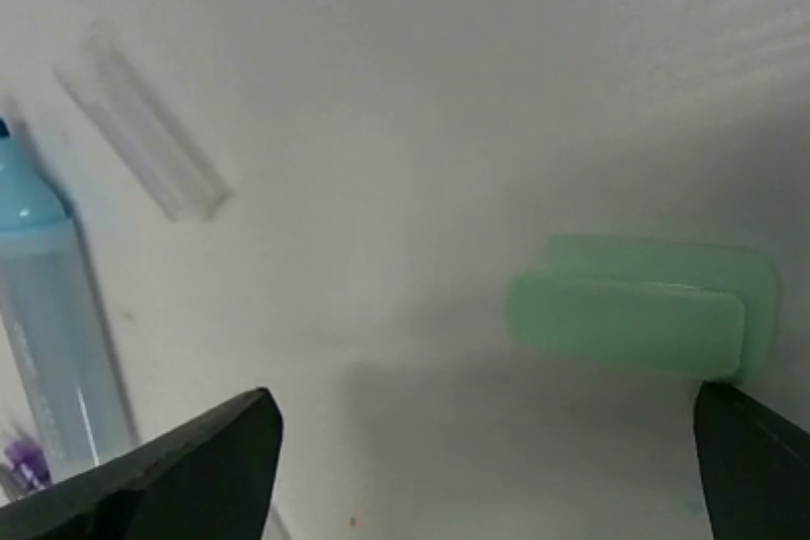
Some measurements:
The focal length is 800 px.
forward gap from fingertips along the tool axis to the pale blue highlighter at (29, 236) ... 0.05 m
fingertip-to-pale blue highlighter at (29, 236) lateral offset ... left: 0.11 m
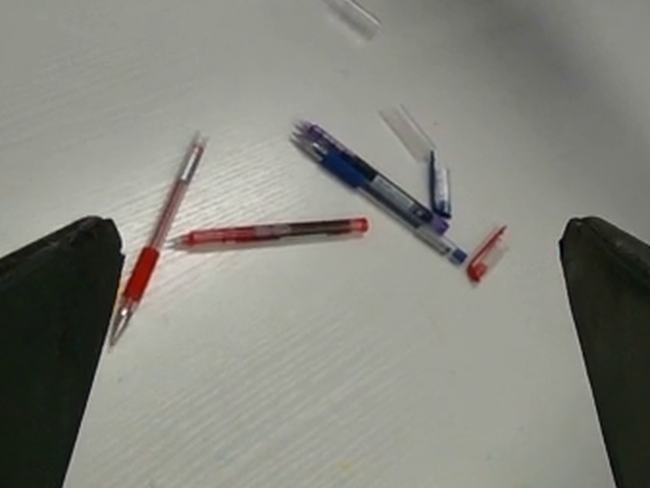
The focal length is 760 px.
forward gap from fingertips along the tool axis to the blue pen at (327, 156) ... 0.22 m
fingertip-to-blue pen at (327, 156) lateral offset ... left: 0.02 m
